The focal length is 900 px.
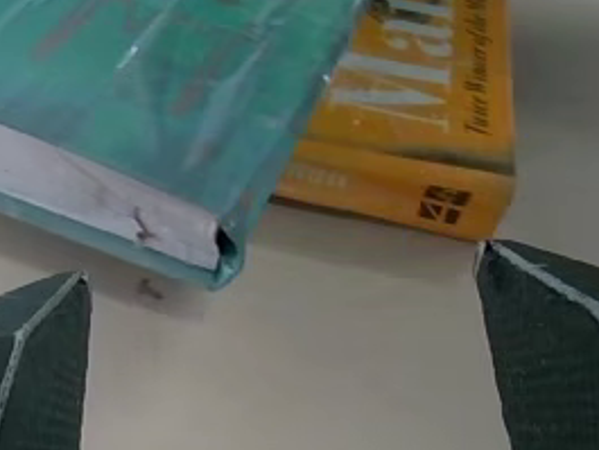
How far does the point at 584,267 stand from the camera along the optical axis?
8.9 centimetres

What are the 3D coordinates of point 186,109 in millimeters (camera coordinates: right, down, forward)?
(-23, -24, 182)

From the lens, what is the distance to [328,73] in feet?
0.676

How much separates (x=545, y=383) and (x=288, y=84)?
0.120m

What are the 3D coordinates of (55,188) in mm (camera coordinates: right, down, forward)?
(-49, -7, 175)

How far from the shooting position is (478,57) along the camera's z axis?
25.6cm

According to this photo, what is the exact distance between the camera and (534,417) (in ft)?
0.299

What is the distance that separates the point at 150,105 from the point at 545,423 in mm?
116

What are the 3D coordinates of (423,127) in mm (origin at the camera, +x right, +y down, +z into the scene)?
(30, -24, 229)

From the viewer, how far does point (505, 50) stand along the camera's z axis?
261mm

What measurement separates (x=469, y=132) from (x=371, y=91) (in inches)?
1.05

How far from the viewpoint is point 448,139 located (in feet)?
0.741

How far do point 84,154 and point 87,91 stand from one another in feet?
0.062

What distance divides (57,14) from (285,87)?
0.175 ft

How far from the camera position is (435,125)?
229 mm

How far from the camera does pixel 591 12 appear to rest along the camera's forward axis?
0.341 metres

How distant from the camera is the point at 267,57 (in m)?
0.200
